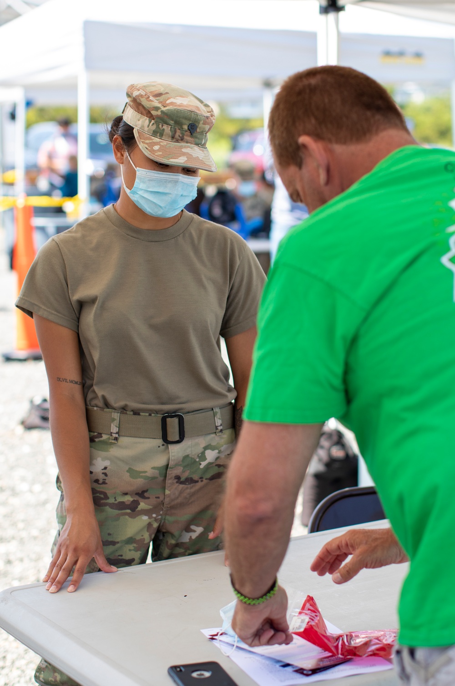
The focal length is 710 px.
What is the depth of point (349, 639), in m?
1.271
